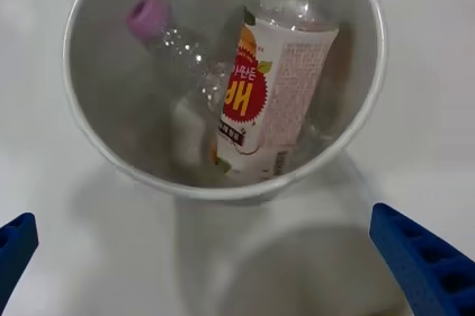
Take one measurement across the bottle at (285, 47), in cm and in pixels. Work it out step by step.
Actual span: about 6.0 cm
Edges: (241, 32), (324, 61)
Apparent span = sqrt((324 - 241)^2 + (61 - 32)^2) = 88 px
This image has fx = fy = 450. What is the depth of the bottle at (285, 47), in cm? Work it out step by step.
Depth = focal length * actual span / apparent span = 450 * 6.0 / 88 = 30.7 cm
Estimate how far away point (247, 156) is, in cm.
32.3
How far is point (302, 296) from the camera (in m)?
0.423
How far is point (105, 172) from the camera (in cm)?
49.3
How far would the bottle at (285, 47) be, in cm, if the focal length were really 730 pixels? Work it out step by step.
Depth = focal length * actual span / apparent span = 730 * 6.0 / 88 = 49.8 cm
